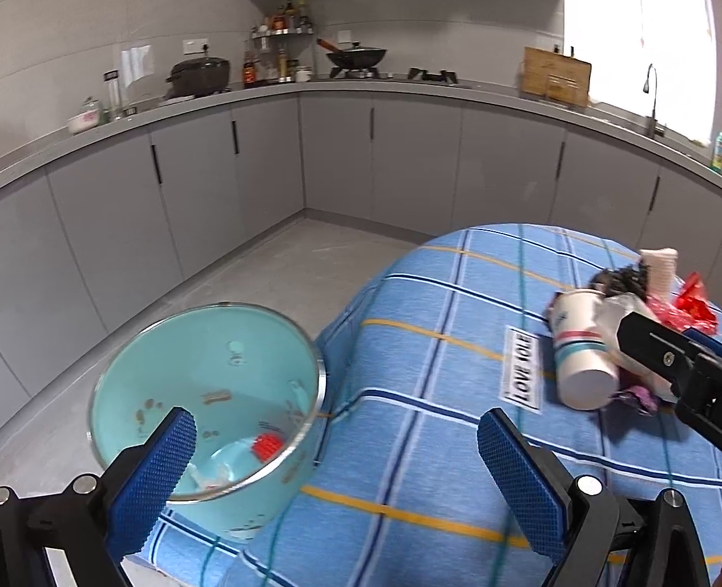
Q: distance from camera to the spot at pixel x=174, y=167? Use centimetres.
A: 110.1 centimetres
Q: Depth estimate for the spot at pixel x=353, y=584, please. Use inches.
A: 6.4 inches
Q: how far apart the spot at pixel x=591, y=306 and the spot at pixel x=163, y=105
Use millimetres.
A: 1420 millimetres
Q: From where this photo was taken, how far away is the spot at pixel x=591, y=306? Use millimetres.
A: 255 millimetres
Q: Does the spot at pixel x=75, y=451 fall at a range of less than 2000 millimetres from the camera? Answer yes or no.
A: yes
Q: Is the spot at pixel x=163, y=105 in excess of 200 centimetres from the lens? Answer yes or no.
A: no
